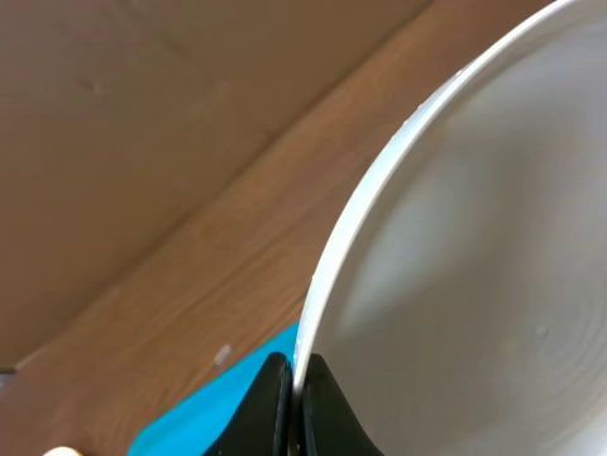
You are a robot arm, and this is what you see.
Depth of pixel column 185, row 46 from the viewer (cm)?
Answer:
approx. 47.3 cm
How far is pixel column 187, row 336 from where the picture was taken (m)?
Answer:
approx. 0.516 m
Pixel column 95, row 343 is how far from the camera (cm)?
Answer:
approx. 64.6 cm
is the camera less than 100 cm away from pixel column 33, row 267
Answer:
yes
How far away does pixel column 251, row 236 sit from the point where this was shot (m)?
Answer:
approx. 0.532 m
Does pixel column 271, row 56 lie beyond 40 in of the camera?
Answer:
no
